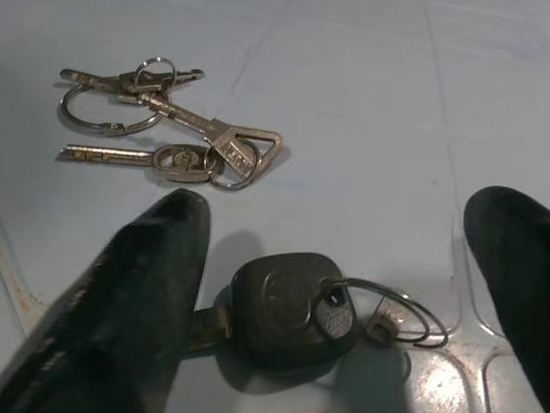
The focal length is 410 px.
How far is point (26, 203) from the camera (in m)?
0.128
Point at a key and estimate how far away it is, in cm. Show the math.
Location: (273, 320)
Opposite edges: (260, 258), (281, 372)
Size in the image = sqrt((281 - 260)**2 + (372 - 258)**2) = 116 px
Real size ~ 2.9 cm
Distance from the camera = focal length * real size / size in the image = 410 * 2.9 / 116 = 10.2 cm
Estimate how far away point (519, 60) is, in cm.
30.2
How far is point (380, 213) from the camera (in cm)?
15.1
